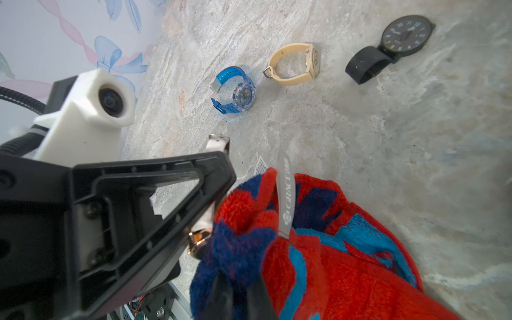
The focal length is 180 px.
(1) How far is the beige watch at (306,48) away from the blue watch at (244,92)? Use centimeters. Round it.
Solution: 10 centimeters.
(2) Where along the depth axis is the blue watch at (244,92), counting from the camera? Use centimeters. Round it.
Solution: 27 centimeters.
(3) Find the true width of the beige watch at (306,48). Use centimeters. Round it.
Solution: 8 centimeters.
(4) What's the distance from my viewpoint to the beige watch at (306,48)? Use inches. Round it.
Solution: 9 inches.
